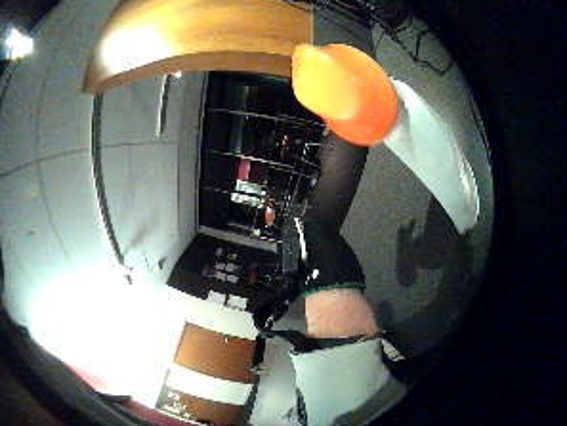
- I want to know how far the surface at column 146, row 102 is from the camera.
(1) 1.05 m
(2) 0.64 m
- (1)
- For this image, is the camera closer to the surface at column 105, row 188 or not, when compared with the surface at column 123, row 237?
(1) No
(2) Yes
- (2)
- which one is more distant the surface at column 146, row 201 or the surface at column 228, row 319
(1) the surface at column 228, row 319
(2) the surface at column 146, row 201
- (1)
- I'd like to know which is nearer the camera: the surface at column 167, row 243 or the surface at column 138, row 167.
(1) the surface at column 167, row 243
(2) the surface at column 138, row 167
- (2)
